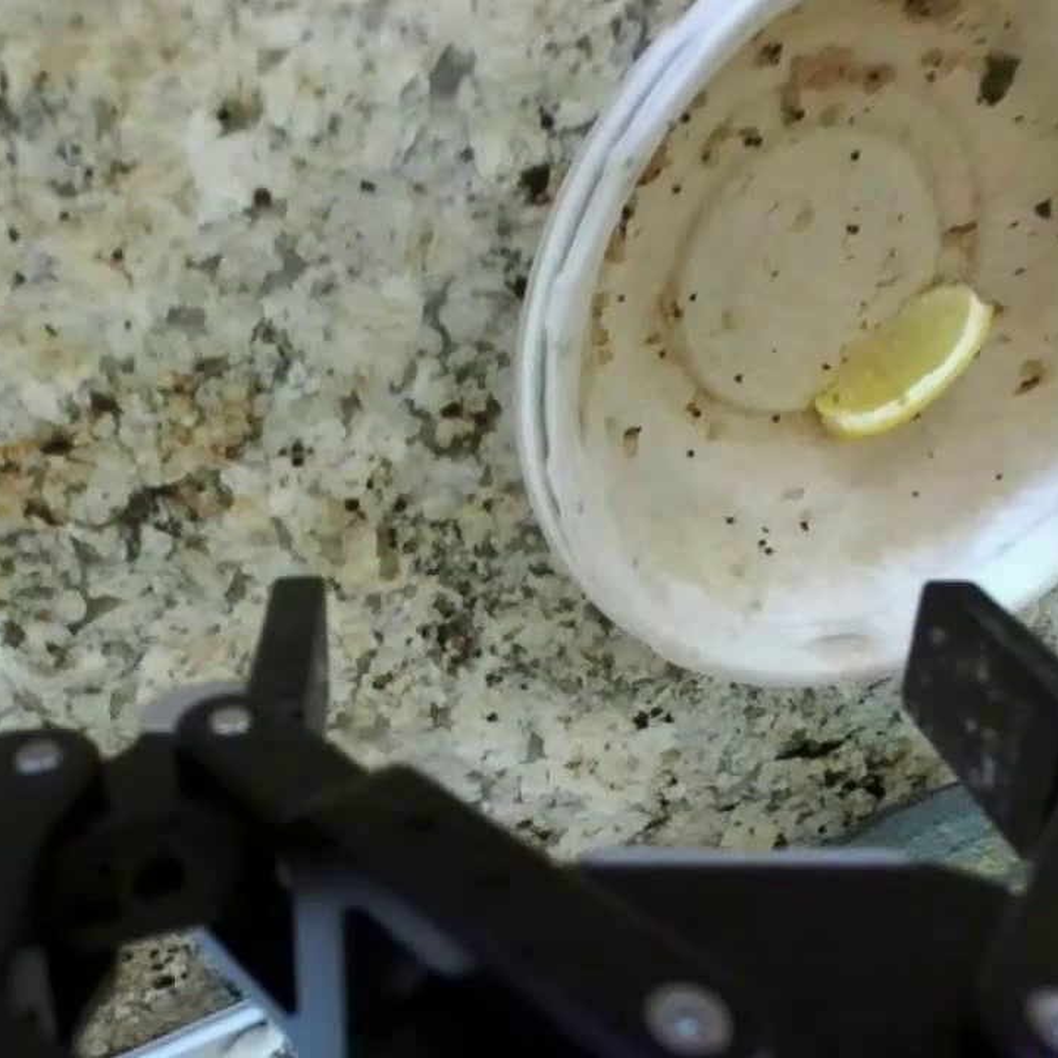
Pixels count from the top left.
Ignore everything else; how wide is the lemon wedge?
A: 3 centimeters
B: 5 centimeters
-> A
